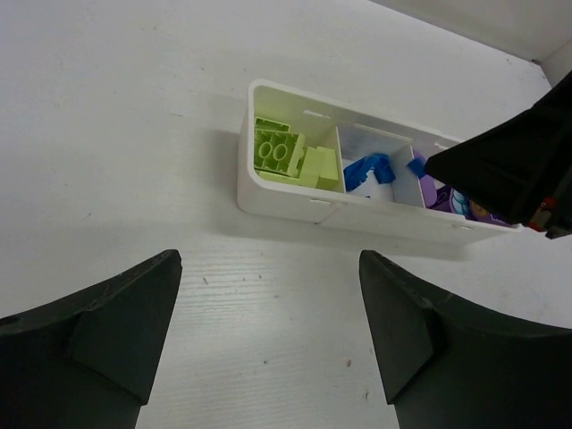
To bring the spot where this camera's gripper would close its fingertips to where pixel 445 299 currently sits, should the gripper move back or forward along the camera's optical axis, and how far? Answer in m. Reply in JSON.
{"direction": "back", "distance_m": 0.058}

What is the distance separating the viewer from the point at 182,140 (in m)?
0.295

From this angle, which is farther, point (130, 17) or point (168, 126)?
point (130, 17)

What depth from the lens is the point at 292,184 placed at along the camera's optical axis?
0.260 m

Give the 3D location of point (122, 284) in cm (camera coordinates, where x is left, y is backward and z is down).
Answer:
(4.8, -10.1, 1.9)

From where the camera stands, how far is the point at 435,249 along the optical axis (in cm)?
36.6

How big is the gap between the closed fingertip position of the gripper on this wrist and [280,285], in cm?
13.5

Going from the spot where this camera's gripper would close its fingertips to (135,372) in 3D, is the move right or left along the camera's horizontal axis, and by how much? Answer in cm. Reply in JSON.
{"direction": "left", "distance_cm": 4.1}

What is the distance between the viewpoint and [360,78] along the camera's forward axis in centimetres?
43.2

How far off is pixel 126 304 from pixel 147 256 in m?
0.158

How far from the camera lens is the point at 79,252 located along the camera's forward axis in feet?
0.757

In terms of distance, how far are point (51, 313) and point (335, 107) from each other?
0.266 meters

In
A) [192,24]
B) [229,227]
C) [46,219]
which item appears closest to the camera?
[46,219]

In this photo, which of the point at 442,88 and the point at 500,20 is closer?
the point at 442,88

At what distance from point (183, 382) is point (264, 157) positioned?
0.167 metres

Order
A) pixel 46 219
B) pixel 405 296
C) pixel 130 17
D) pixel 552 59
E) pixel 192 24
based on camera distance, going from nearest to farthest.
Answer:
pixel 405 296 < pixel 46 219 < pixel 130 17 < pixel 192 24 < pixel 552 59

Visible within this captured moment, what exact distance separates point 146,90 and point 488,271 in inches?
15.53

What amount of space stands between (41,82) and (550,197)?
1.155 ft

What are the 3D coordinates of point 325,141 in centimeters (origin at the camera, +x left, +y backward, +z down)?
(-3.6, -32.9, -7.3)

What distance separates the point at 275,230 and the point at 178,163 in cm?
9.7

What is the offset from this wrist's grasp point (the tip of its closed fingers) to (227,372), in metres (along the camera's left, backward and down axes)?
(0.036, -0.089, 0.088)

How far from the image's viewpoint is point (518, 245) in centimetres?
42.8

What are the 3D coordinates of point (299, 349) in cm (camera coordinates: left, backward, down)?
(-0.9, -26.5, 9.9)

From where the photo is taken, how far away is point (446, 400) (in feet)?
0.246

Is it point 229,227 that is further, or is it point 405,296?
point 229,227

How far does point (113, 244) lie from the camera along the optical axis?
0.241 metres

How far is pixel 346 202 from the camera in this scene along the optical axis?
261 millimetres
